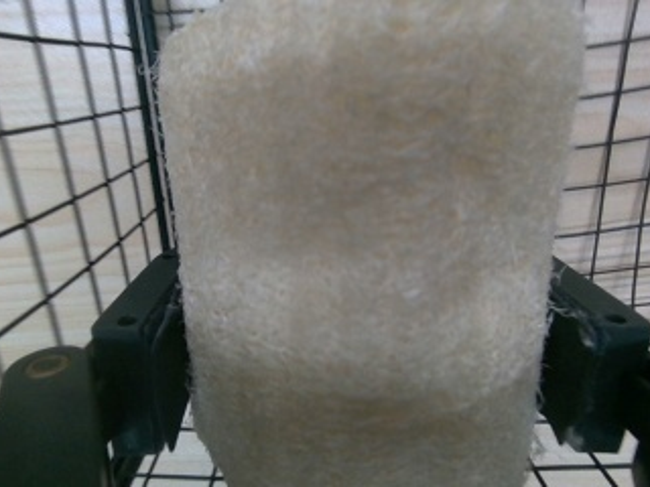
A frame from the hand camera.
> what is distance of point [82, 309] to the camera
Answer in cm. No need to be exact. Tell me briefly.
Depth: 14 centimeters.
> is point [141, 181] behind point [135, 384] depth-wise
Yep
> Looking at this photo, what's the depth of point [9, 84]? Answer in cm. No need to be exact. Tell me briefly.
Depth: 12 centimeters.
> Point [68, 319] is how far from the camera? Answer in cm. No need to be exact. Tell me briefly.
14 centimeters, roughly.
